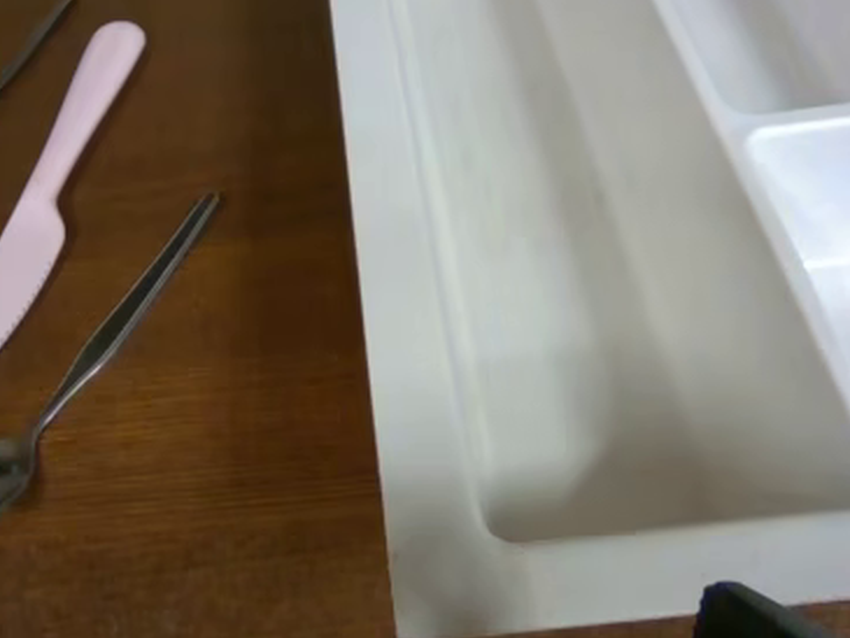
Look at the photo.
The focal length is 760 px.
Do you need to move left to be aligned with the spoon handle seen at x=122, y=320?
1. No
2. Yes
2.
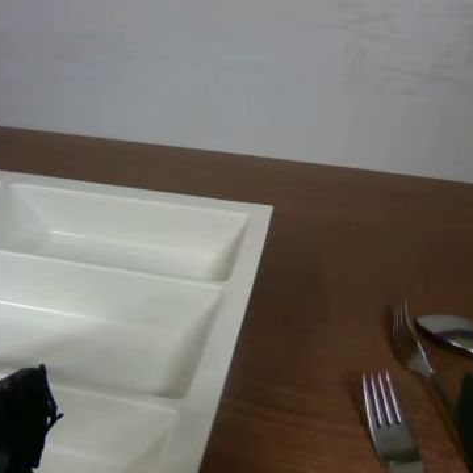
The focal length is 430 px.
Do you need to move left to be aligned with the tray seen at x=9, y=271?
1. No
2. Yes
2.
